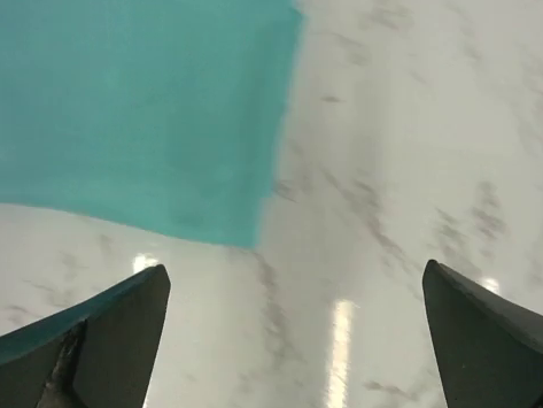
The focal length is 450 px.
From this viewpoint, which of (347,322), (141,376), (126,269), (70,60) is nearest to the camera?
(141,376)

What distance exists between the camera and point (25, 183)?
0.298 meters

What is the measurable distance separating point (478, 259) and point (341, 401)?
0.531ft

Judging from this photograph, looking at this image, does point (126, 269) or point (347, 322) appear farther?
point (347, 322)

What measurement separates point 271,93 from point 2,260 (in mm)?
218

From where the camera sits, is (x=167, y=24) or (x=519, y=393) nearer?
(x=519, y=393)

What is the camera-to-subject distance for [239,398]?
33.3 centimetres

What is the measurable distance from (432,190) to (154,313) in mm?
281

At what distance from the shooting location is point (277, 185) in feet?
1.118

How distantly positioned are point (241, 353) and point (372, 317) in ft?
0.346

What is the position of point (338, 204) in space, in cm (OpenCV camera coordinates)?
(5.2, 0.0, 34.8)

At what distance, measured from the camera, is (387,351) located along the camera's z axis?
35.1 cm

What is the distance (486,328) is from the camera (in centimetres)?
9.6

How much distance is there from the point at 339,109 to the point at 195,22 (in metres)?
0.121

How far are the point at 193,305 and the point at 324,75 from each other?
7.84 inches

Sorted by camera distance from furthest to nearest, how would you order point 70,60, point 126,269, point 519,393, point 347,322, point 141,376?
point 347,322 → point 126,269 → point 70,60 → point 141,376 → point 519,393

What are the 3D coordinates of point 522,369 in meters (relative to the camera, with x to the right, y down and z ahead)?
(0.047, 0.031, 0.080)

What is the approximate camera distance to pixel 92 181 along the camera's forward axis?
30.3 cm

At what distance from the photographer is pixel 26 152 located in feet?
0.978

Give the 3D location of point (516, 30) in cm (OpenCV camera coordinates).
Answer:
(20.9, -14.9, 37.5)

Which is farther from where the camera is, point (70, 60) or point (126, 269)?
point (126, 269)

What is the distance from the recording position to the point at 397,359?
0.352 metres

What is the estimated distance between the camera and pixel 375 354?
0.349 metres
